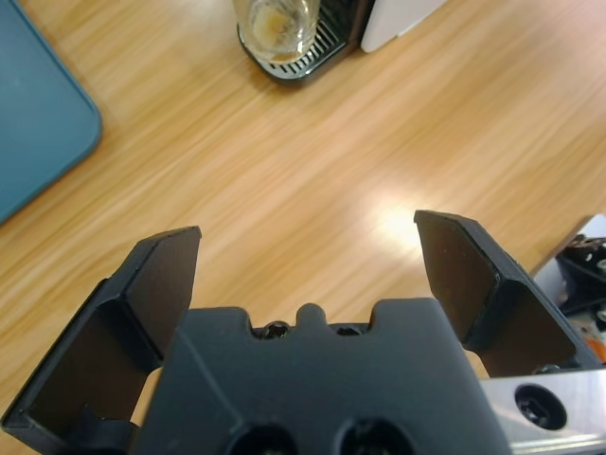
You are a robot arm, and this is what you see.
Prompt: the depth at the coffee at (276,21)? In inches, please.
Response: The coffee at (276,21) sits about 7.9 inches away.

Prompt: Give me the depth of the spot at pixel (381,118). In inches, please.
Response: It's about 10.9 inches away.

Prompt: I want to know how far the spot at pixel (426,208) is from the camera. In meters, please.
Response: 0.277 meters, roughly.

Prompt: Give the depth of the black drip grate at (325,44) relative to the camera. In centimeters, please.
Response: It's 25.1 centimeters away.

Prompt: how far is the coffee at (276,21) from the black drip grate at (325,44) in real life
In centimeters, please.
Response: Looks like 6.7 centimeters.

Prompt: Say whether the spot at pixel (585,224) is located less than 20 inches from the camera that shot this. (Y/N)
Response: Y

